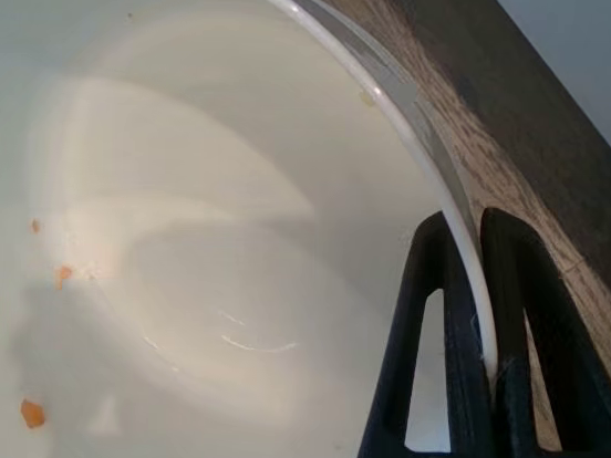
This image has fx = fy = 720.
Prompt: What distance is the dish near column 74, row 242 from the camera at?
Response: Around 178 millimetres.

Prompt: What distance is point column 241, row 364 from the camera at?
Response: Around 180 millimetres.

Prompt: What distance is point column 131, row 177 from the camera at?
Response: Around 171 millimetres.

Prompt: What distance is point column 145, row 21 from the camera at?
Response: Around 143 millimetres.

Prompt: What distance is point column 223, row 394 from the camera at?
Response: Around 180 millimetres.

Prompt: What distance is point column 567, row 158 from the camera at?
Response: Around 661 millimetres.

